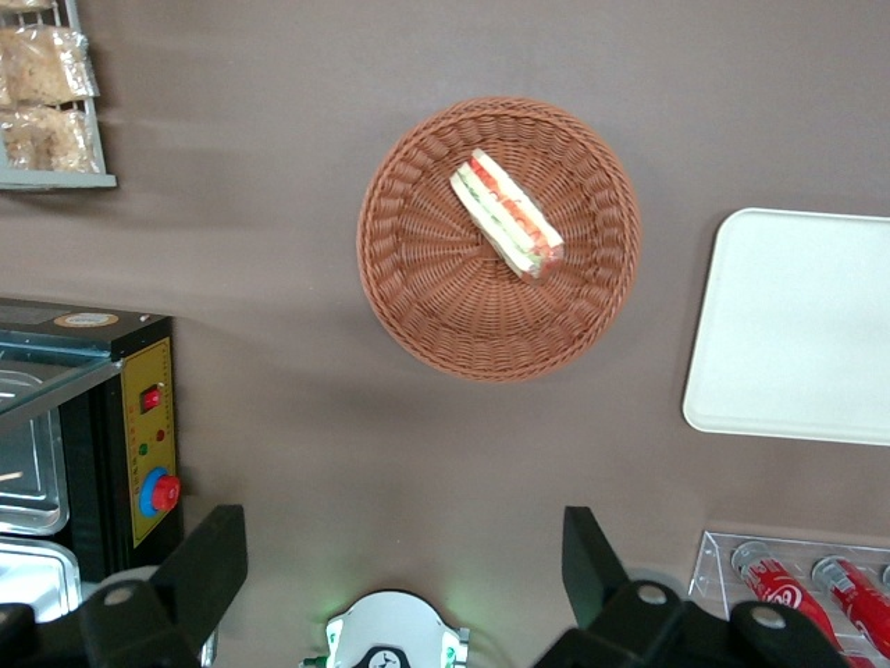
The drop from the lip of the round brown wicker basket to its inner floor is 0.05 meters.
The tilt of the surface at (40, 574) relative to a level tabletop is 2°.
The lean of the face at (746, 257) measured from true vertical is 90°.
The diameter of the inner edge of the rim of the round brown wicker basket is 0.28 meters.
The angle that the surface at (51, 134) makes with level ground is 6°.
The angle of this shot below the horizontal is 75°.
